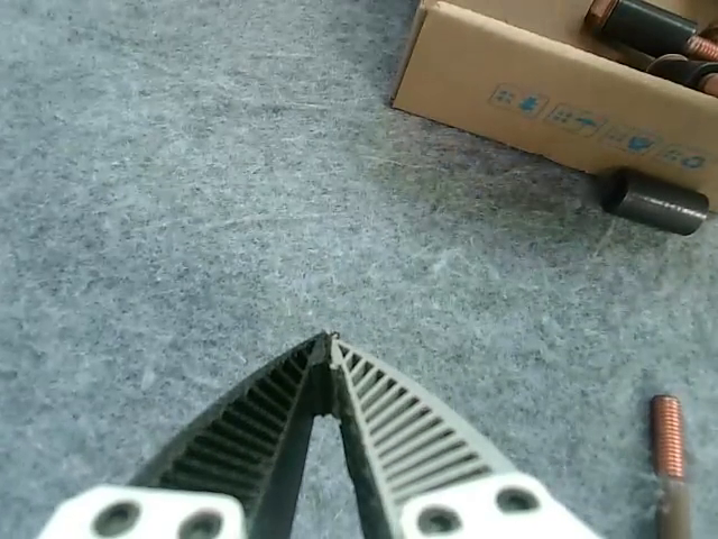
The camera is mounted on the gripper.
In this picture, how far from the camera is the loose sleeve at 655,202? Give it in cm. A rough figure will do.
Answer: Roughly 19 cm.
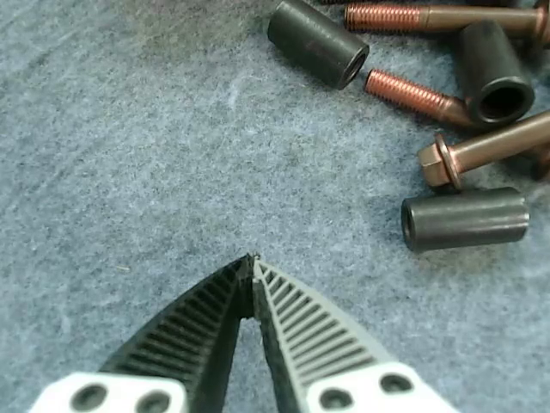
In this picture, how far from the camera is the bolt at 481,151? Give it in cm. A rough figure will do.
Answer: Roughly 12 cm.
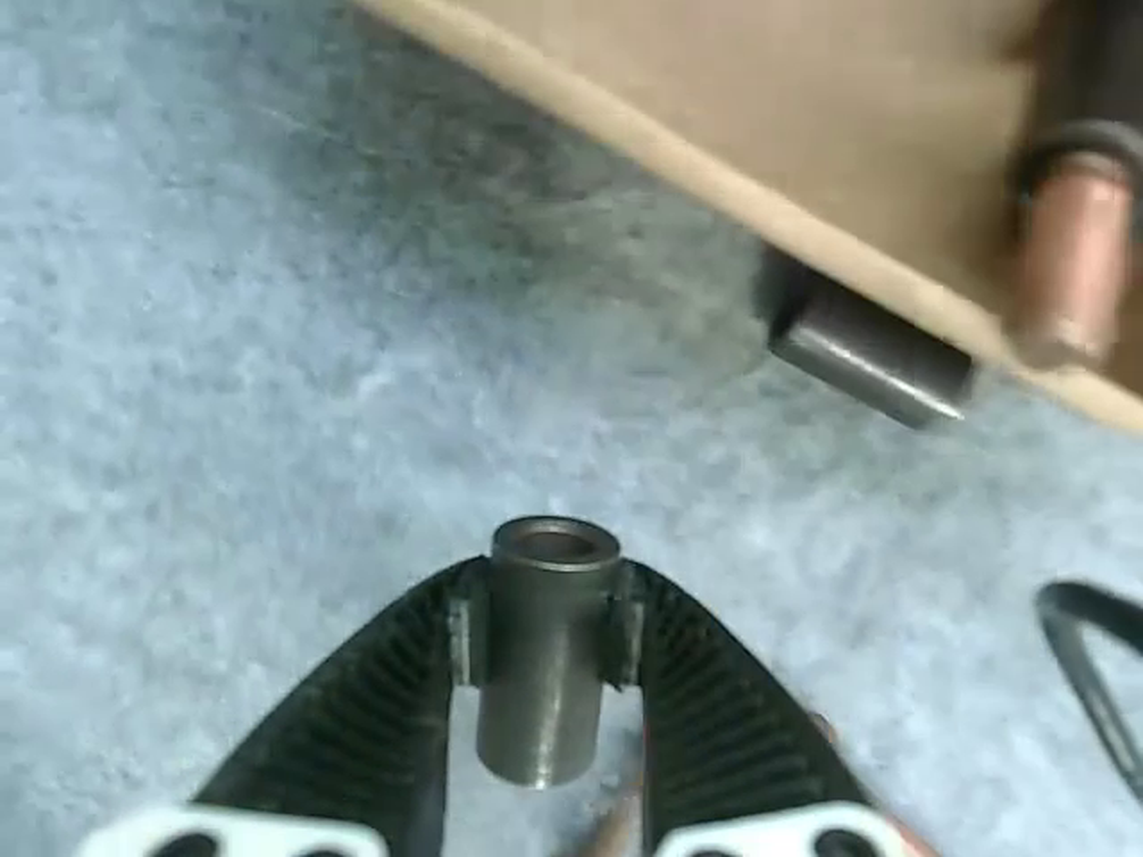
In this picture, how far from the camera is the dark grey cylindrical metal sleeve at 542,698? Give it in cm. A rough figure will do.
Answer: Roughly 11 cm.
